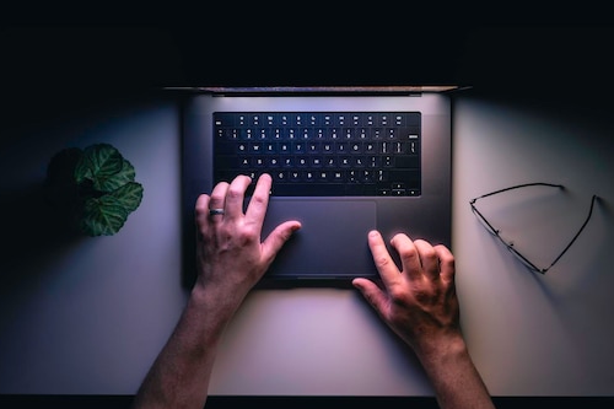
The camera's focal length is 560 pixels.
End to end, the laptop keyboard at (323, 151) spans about 27.4 cm.
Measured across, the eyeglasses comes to 14.8 cm.
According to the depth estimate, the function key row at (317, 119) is 74.8 cm from the camera.
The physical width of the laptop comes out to 35.7 cm.
